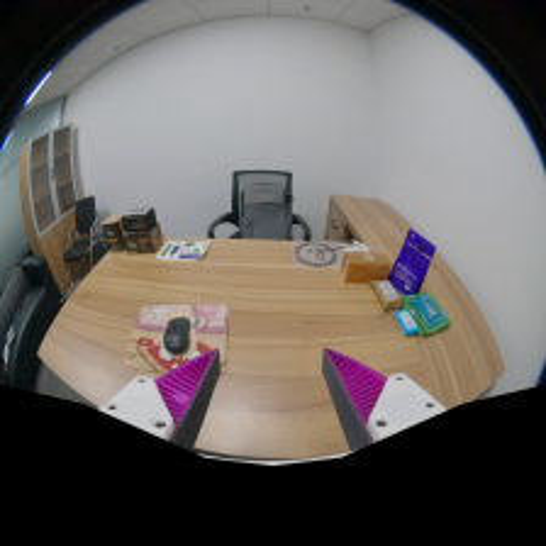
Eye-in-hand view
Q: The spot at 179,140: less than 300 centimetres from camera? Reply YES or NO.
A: YES
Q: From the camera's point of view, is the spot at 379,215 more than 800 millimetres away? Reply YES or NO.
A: YES
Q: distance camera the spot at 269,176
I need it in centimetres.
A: 139.5 centimetres
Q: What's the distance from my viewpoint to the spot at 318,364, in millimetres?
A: 426 millimetres
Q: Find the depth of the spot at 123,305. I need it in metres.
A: 0.522 metres
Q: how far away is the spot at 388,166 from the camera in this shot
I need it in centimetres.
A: 135.3 centimetres
